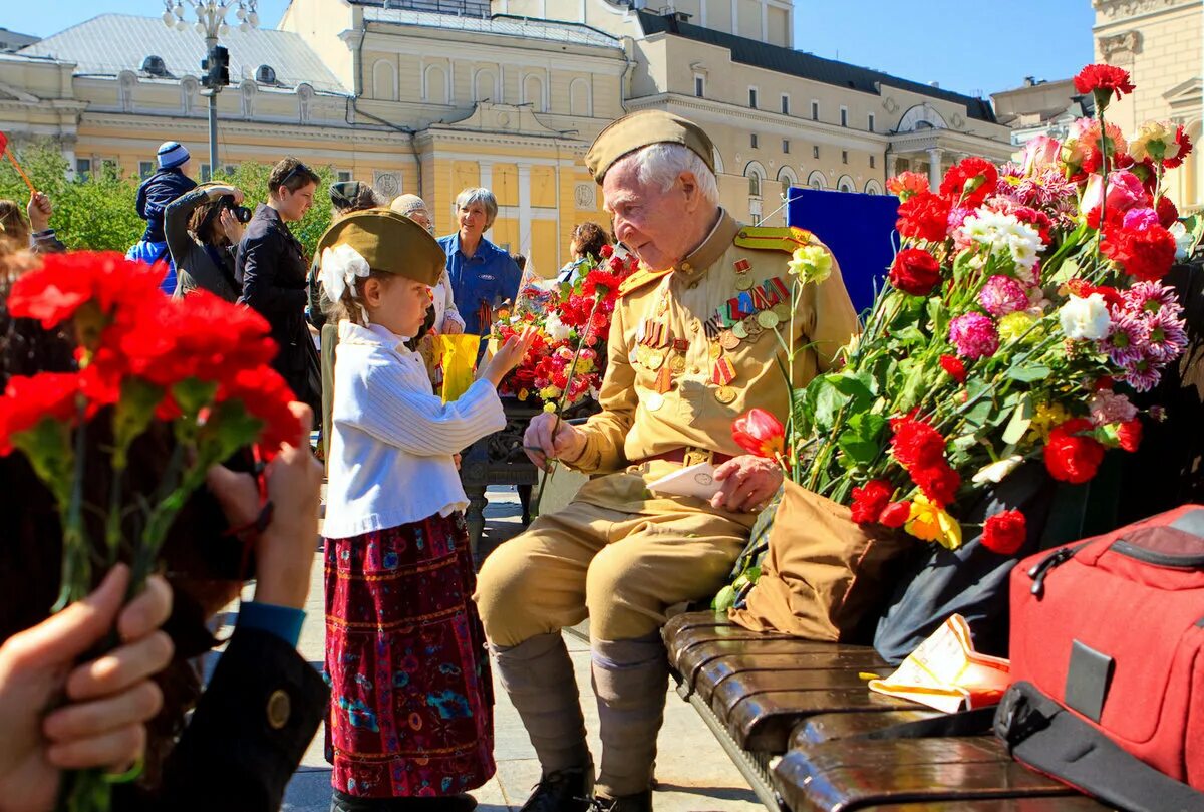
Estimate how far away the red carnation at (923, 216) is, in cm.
253.9
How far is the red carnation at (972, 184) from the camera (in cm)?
257.0
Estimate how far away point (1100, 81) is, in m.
2.426
